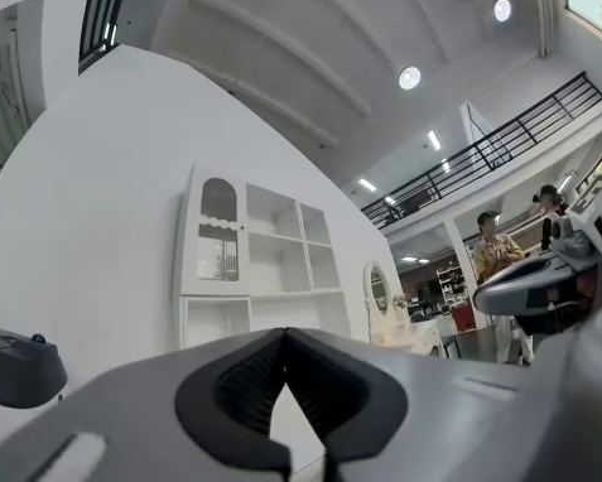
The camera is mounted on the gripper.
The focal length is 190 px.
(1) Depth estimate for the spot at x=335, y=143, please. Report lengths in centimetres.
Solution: About 582.2 cm
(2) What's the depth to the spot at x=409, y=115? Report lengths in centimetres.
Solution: About 480.7 cm
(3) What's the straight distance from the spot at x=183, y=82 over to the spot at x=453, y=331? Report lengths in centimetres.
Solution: About 631.8 cm
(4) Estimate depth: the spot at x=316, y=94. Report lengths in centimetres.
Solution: About 442.6 cm
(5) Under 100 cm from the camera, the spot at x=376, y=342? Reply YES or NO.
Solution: NO
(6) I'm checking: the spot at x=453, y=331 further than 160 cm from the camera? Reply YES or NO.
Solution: YES
